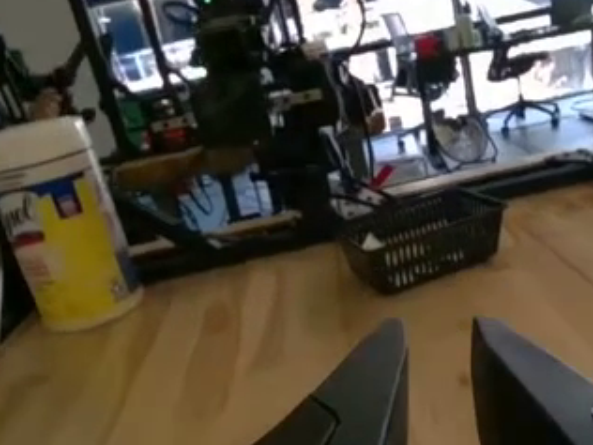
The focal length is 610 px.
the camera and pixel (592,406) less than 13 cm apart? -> yes
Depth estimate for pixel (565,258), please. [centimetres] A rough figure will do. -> 55 cm
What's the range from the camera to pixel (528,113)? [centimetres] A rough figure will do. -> 485 cm
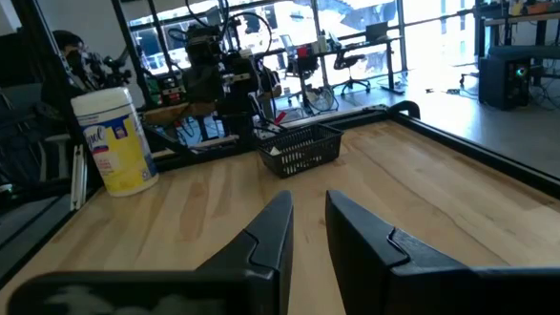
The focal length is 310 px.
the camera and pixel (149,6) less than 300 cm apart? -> no
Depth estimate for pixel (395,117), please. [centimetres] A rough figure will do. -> 76 cm
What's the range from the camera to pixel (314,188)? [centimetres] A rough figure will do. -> 52 cm
